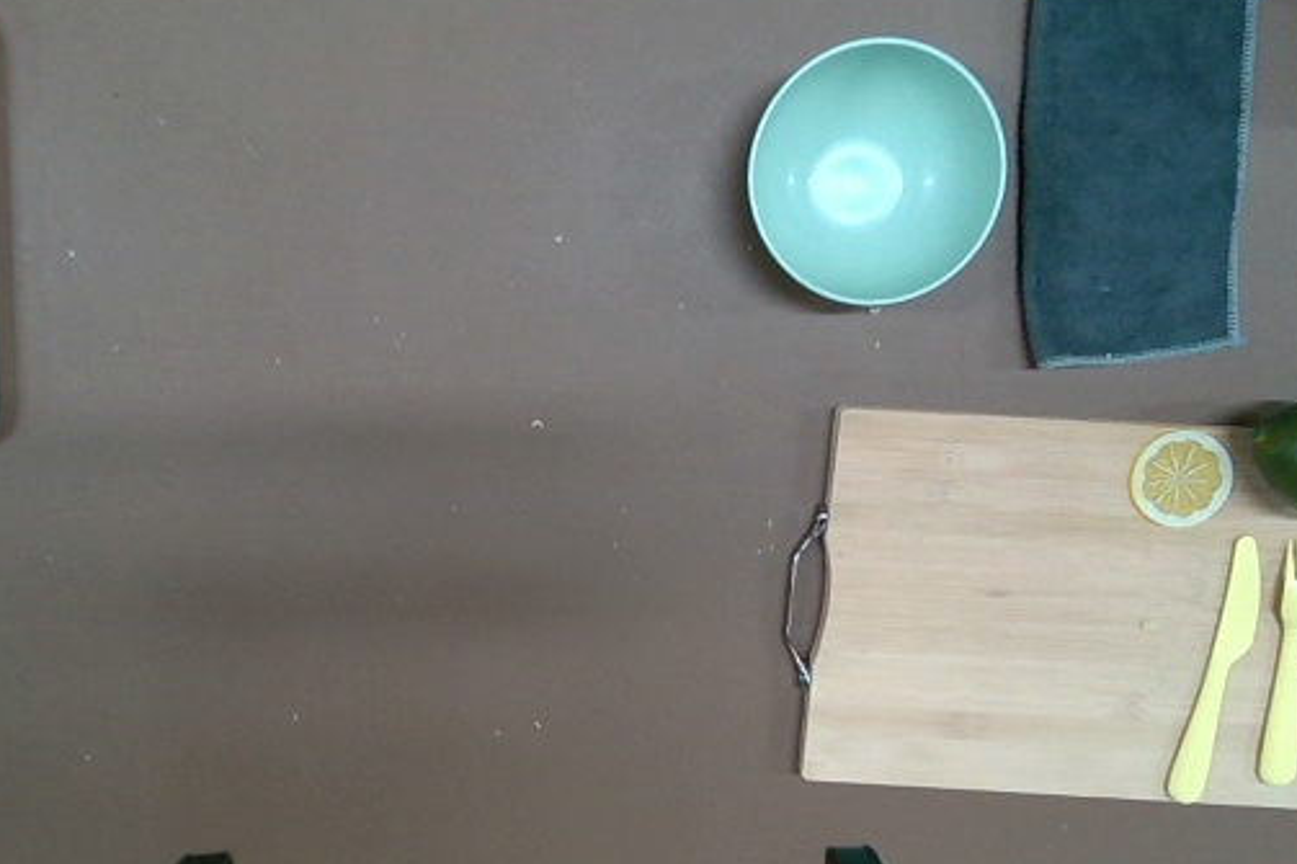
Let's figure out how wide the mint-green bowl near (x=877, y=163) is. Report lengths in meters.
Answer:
0.135 meters
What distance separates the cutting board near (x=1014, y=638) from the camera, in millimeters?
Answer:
610 millimeters
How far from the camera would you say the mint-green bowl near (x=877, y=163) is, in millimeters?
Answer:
554 millimeters
